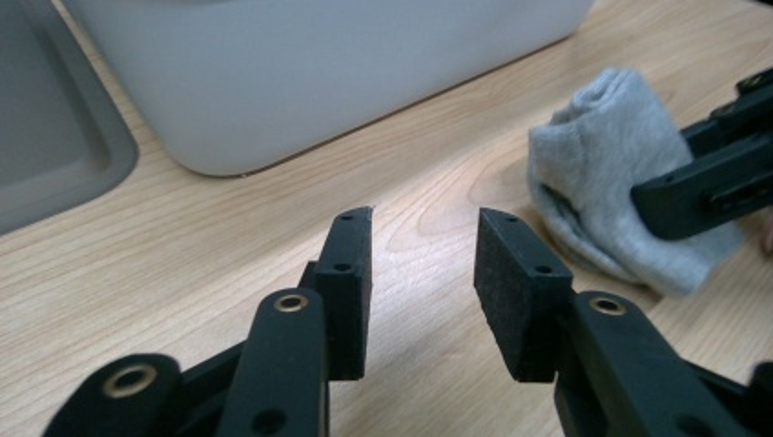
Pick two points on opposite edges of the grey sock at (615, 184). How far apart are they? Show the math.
Real span ≈ 7.6 cm
Opposite edges: (568, 106), (683, 296)
Apparent span = √((683 - 568)² + (296 - 106)²) = 222 px
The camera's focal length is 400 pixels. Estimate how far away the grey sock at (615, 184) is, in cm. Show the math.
Depth = focal length · real span / apparent span = 400 · 7.6 / 222 = 13.7 cm
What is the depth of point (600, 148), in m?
0.129
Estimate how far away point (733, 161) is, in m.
0.124
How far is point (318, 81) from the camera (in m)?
0.160
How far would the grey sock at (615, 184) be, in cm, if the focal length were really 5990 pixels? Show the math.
Depth = focal length · real span / apparent span = 5990 · 7.6 / 222 = 205.1 cm
